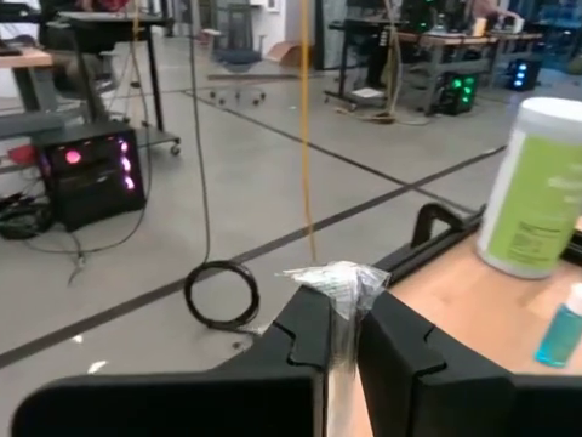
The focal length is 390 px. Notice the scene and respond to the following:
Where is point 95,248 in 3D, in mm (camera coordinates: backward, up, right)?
(-2004, -150, -984)

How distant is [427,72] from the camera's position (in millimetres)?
4420

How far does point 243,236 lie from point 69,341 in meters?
0.95

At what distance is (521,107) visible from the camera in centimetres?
45.3

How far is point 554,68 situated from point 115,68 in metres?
5.41

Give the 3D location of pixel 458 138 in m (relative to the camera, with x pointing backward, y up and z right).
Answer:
(-3.739, 0.767, 1.625)

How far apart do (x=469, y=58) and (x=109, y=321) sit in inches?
196.92

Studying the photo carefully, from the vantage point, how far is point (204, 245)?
6.740ft

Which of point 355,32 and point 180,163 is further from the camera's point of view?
point 355,32

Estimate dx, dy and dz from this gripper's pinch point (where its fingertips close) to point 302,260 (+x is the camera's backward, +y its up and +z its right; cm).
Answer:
(-185.7, -18.9, 4.5)

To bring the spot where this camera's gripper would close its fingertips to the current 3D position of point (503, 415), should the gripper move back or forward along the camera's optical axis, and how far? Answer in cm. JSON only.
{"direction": "back", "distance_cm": 7.4}

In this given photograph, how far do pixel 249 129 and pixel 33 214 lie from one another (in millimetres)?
2028

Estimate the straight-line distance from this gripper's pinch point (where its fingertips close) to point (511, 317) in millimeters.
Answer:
416

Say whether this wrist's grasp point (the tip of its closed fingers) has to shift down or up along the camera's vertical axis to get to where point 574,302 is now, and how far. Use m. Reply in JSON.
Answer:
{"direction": "down", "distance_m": 0.056}

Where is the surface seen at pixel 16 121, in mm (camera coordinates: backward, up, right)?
(-2022, 487, -1386)

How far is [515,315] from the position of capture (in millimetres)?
439

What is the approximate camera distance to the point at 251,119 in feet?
13.16

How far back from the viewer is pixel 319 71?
594.2 cm

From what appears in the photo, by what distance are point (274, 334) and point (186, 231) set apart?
2.17 m

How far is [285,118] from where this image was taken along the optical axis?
4097 millimetres

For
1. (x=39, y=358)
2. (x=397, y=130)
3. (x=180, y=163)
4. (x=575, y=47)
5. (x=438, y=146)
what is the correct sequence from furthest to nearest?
(x=575, y=47) > (x=397, y=130) > (x=438, y=146) > (x=180, y=163) > (x=39, y=358)

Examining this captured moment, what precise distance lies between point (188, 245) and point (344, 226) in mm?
874

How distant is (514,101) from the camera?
4994mm

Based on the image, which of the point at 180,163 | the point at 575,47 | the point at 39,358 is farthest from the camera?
the point at 575,47

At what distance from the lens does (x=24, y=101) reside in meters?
2.18

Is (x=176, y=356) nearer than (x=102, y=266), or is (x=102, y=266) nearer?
(x=176, y=356)

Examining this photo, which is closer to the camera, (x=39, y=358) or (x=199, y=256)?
(x=39, y=358)
